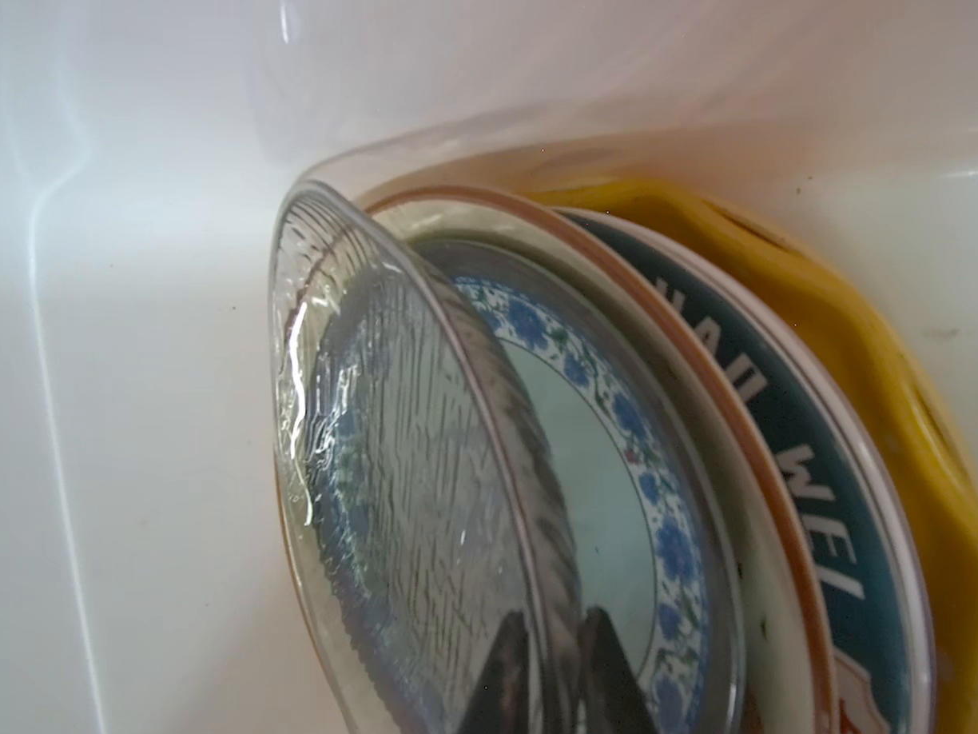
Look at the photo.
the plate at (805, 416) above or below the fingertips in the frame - above
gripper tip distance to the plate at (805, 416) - 0.06m
